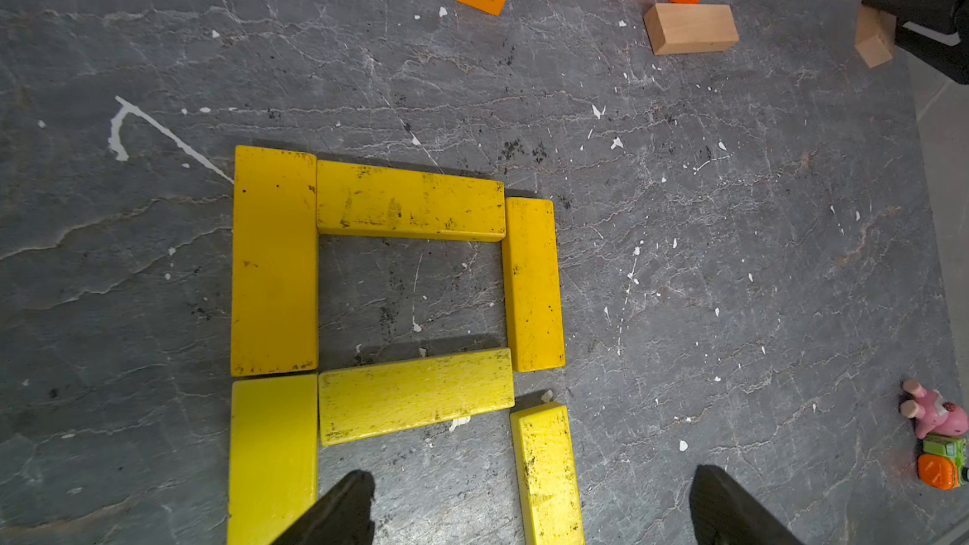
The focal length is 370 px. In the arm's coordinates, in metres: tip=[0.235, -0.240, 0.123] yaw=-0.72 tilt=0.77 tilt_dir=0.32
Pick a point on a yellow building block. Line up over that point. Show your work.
Yellow building block: at (273, 297)
Going straight down, the gripper lands at: (440, 428)
Offset right in the image: about -0.075 m
Offset up in the image: about 0.057 m
Image right, in the arm's axes = (cos(yaw), sin(yaw)) = (cos(-0.72), sin(-0.72)) = (0.752, -0.659)
Image up, in the arm's axes = (-sin(yaw), cos(yaw)) = (0.659, 0.752)
Move = offset right * image right + offset up * image up = -0.075 * (0.752, -0.659) + 0.057 * (0.659, 0.752) = (-0.019, 0.092) m
Goal = tip + move = (0.235, -0.240) + (-0.019, 0.092) = (0.216, -0.148) m
Length of the move = sqrt((-0.019)^2 + 0.092^2) = 0.094 m
Lined up before the move (within 0.02 m)? 0.094 >= 0.02, so no
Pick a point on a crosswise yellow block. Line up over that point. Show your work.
Crosswise yellow block: at (381, 399)
Going straight down, the gripper lands at: (440, 428)
Offset right in the image: about -0.030 m
Offset up in the image: about 0.016 m
Image right, in the arm's axes = (cos(yaw), sin(yaw)) = (cos(-0.72), sin(-0.72)) = (0.752, -0.659)
Image up, in the arm's axes = (-sin(yaw), cos(yaw)) = (0.659, 0.752)
Move = offset right * image right + offset up * image up = -0.030 * (0.752, -0.659) + 0.016 * (0.659, 0.752) = (-0.012, 0.032) m
Goal = tip + move = (0.235, -0.240) + (-0.012, 0.032) = (0.223, -0.208) m
Length of the move = sqrt((-0.012)^2 + 0.032^2) = 0.034 m
Lined up before the move (within 0.02 m)? 0.034 >= 0.02, so no
